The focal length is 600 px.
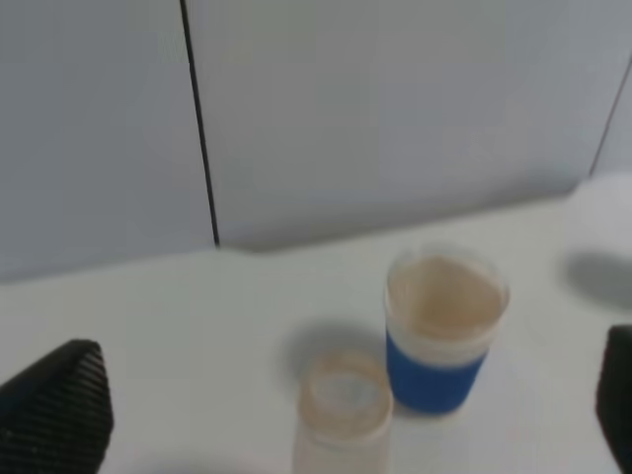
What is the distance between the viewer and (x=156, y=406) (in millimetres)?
373

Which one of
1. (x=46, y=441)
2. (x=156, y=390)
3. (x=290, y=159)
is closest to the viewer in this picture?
(x=46, y=441)

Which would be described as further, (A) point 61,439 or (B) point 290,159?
(B) point 290,159

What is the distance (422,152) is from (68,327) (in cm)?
31.5

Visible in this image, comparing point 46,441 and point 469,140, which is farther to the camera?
point 469,140

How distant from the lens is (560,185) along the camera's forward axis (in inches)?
23.82

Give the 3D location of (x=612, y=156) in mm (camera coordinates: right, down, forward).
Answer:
(294, -85, 610)

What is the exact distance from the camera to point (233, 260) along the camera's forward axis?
1.597 ft

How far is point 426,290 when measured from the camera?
34.4cm

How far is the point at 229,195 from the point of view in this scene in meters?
0.488

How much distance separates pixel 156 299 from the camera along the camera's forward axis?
0.446 meters

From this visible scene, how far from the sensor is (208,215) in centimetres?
49.1

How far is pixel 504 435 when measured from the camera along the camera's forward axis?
371 mm

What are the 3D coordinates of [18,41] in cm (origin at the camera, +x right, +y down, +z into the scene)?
(-17.9, -11.7, 35.7)

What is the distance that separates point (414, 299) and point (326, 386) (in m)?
0.130

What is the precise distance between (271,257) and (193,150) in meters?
0.107

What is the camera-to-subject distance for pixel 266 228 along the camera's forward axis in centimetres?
51.7

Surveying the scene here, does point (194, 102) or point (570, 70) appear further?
point (570, 70)

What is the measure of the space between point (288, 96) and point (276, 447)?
24.5cm

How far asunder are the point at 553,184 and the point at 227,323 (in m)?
0.362

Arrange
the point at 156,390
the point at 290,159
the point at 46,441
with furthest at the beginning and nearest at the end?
the point at 290,159 > the point at 156,390 > the point at 46,441

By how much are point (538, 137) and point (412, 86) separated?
153 mm

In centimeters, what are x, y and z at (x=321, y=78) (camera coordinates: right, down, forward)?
(0.0, -11.9, 44.2)
